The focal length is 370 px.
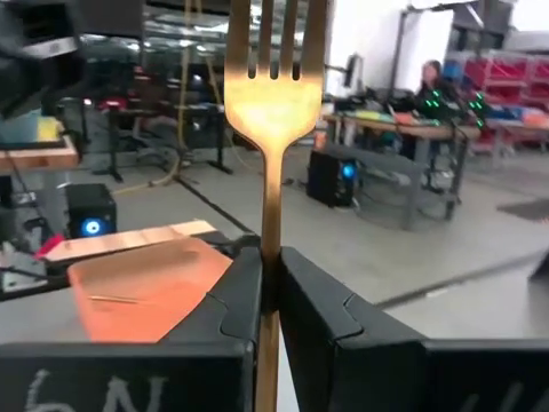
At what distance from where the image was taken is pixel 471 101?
333.3 cm

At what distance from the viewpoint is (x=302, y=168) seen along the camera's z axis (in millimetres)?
4714

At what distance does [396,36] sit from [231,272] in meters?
4.79

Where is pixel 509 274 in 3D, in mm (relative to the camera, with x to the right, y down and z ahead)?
(1504, 438, 2520)

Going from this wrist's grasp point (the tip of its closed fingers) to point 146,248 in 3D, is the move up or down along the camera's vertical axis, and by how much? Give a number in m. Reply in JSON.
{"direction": "down", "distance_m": 0.044}

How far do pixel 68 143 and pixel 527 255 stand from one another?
304.2 centimetres

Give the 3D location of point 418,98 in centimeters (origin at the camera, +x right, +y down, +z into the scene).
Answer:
(129.8, -97.6, 349.0)

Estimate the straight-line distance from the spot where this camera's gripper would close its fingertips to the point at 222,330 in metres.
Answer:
0.05

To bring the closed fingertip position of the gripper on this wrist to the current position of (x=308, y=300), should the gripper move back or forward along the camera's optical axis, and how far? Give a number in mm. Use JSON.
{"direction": "back", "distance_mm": 34}

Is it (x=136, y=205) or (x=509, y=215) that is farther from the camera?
(x=509, y=215)

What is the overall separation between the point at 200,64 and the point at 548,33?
464.9cm

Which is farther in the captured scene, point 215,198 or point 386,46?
point 386,46

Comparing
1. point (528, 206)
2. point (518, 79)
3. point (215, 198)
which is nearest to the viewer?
point (215, 198)

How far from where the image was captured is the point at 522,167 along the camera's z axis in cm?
555.7

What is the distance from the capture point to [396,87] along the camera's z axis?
4295mm

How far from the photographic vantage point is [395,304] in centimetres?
207.8

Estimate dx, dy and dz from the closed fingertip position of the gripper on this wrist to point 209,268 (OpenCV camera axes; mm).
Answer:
(-93, 71, 412)

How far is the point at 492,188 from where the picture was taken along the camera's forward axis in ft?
14.84

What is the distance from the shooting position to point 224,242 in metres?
0.65

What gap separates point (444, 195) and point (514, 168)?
2.77 metres

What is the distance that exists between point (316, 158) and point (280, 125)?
142.54 inches

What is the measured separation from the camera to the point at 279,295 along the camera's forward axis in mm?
97

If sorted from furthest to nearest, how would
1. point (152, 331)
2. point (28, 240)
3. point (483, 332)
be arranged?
point (483, 332) > point (28, 240) > point (152, 331)

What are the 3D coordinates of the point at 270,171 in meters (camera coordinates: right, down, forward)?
(-0.001, -0.009, 0.096)

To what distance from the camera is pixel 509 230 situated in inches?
129.24

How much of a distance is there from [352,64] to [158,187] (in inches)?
100.05

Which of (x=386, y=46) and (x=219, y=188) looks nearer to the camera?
(x=219, y=188)
